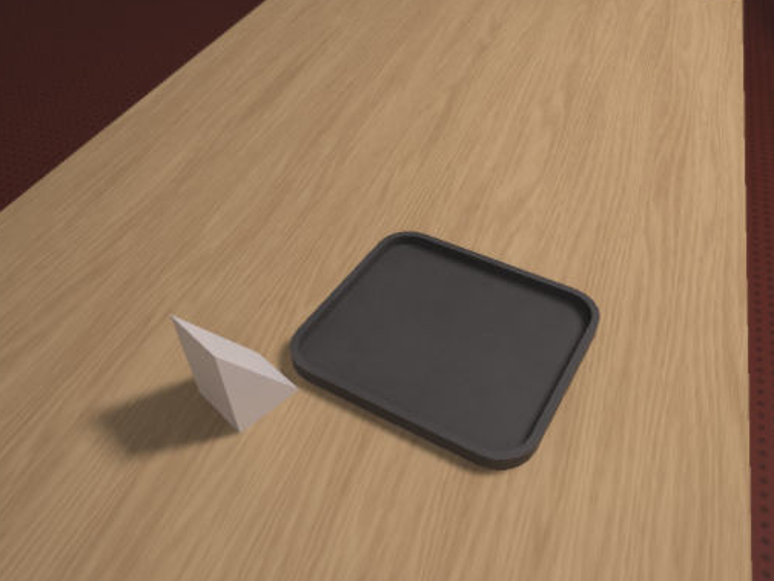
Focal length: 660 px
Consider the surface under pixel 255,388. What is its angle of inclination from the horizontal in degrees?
90°
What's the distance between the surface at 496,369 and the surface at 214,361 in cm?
18 cm
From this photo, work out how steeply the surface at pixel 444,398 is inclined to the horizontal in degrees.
0°
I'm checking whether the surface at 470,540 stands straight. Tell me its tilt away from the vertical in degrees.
90°
